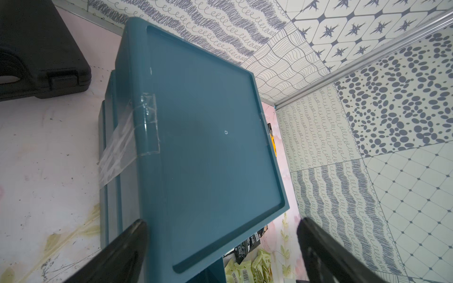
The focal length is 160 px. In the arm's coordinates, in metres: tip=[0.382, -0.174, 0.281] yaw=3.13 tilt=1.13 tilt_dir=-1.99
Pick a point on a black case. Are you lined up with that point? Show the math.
Black case: at (41, 56)
Where the gripper would land if it went straight down: (190, 228)
Offset right in the image: about -0.169 m
Offset up in the image: about 0.194 m
Image right, in the arm's axes = (cos(yaw), sin(yaw)) = (cos(3.13), sin(3.13)) = (-1.000, 0.012)
Image up, in the arm's axes = (-sin(yaw), cos(yaw)) = (-0.012, -1.000)
Move = offset right * image right + offset up * image up = -0.169 * (-1.000, 0.012) + 0.194 * (-0.012, -1.000) = (0.167, -0.196) m
Target = tip + move = (0.382, -0.174) + (0.167, -0.196) = (0.549, -0.370) m
Distance to move = sqrt(0.167^2 + (-0.196)^2) = 0.257 m
Lined up (within 0.02 m)? 0.257 >= 0.02, so no
